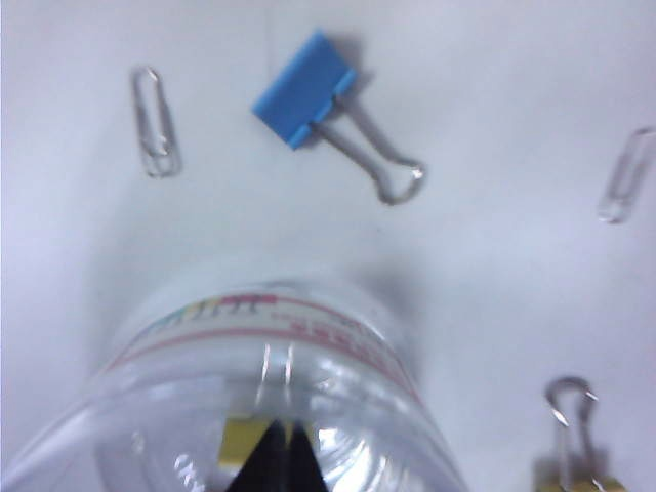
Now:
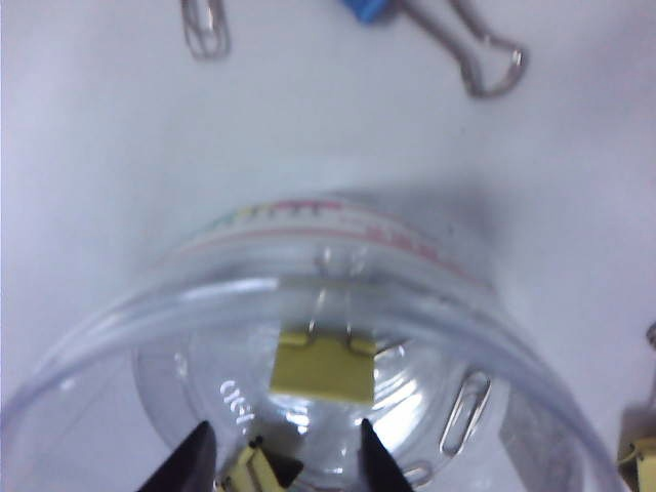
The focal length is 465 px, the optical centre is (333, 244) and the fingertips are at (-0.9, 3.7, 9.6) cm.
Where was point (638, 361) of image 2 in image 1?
[540, 417]
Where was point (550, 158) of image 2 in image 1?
[451, 250]
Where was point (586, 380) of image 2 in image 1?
[499, 435]
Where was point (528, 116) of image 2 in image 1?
[430, 217]
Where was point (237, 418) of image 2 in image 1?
[191, 489]
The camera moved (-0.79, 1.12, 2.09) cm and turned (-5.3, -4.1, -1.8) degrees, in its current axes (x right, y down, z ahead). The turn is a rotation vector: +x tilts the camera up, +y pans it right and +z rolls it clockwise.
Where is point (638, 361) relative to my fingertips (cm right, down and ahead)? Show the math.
Match in image 1: (540, 417)
Lens distortion: small
Without the rotation = (540, 417) rotated by (5.3, 4.1, 1.8) degrees = (569, 381)
Shift in x = 569 - 638 = -69 px
Pixels from centre = 569 - 333 = 236 px
Depth = (focal length * move right - pixels from centre * move ahead) / shift = (465 * (-0.79) - 236 * 2.09) / (-69) = (-367.35 - 493.24) / (-69) = -860.59 / (-69) = 12.5 cm
Right of the camera = (x - centre x) * depth / focal length = (638 - 333) * 12.5 / 465 = 8.2 cm
Down from the camera = (y - centre y) * depth / focal length = (361 - 244) * 12.5 / 465 = 3.1 cm
From the fingertips = (right, down, depth) - fingertips = (8.2, 3.1, 12.5) - (-0.9, 3.7, 9.6) = (9.1, -0.6, 2.9) cm
Between the fingers? no
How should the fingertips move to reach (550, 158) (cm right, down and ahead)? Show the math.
Match in image 1: (451, 250)
Lens distortion: small
Without the rotation = (451, 250) rotated by (5.3, 4.1, 1.8) degrees = (488, 211)
Shift in x = 488 - 550 = -62 px
Pixels from centre = 488 - 333 = 155 px
Depth = (focal length * move right - pixels from centre * move ahead) / shift = (465 * (-0.79) - 155 * 2.09) / (-62) = (-367.35 - 323.95) / (-62) = -691.3 / (-62) = 11.1 cm
Right of the camera = (x - centre x) * depth / focal length = (550 - 333) * 11.1 / 465 = 5.2 cm
Down from the camera = (y - centre y) * depth / focal length = (158 - 244) * 11.1 / 465 = -2.1 cm
From the fingertips = (right, down, depth) - fingertips = (5.2, -2.1, 11.1) - (-0.9, 3.7, 9.6) = (6.1, -5.8, 1.5) cm
Between the fingers? no
